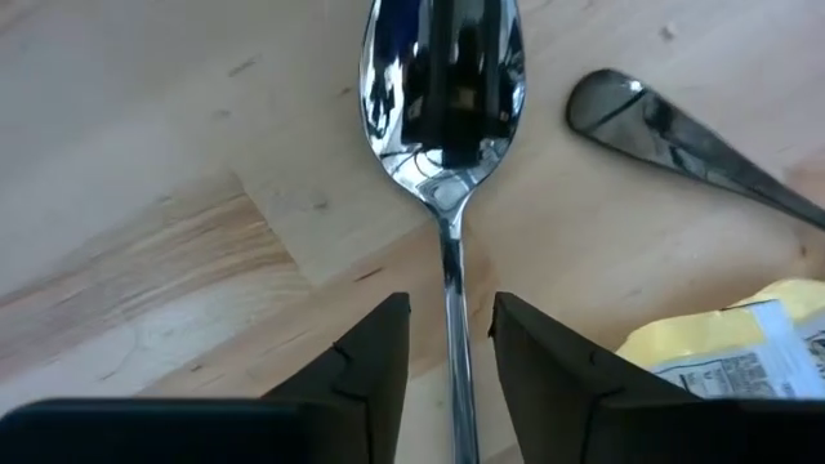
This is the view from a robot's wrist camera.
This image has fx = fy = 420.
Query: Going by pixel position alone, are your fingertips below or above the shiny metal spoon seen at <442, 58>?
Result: Below.
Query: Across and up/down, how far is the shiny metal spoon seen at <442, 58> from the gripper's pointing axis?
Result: Left by 0.4cm, then up by 6.1cm.
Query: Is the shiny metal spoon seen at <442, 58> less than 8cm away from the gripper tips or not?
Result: Yes.
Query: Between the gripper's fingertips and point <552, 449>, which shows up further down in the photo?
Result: Point <552, 449>.
